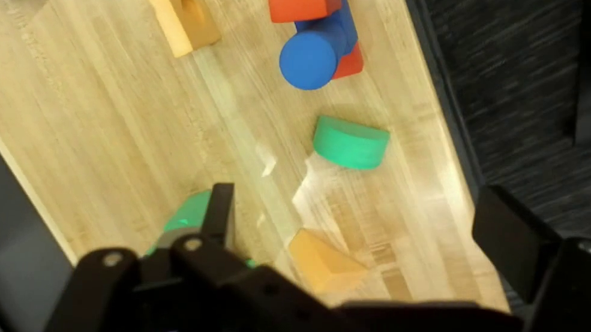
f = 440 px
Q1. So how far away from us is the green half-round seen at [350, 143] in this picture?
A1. 469mm

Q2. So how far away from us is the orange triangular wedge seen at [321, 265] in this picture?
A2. 537mm

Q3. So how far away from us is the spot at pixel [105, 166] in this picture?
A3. 600mm

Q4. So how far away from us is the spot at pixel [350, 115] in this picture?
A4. 495mm

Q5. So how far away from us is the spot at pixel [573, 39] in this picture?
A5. 1305mm

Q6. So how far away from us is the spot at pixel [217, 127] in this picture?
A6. 537mm

